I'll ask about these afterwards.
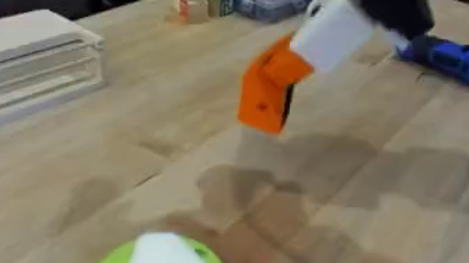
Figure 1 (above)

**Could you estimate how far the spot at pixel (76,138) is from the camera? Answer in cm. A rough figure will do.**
49

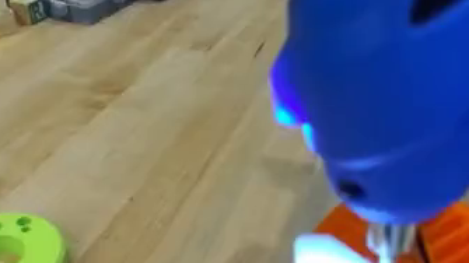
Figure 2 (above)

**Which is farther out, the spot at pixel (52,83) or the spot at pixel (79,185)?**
spot at pixel (52,83)

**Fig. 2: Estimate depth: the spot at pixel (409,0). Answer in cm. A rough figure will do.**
8

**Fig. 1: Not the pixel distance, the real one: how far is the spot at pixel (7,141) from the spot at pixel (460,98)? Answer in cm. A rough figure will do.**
50

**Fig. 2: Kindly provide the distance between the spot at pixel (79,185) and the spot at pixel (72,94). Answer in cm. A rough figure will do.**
16

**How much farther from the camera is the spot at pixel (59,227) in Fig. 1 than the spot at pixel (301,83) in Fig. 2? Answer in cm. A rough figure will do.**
29

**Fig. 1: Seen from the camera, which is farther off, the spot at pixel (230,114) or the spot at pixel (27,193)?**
spot at pixel (230,114)

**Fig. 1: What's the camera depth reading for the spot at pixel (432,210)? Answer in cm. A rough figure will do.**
43

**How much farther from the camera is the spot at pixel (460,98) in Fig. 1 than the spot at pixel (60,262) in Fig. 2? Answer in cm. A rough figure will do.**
26

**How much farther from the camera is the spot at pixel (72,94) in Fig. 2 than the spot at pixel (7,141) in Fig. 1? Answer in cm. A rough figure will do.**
8

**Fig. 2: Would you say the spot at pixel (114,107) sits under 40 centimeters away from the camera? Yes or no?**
No.

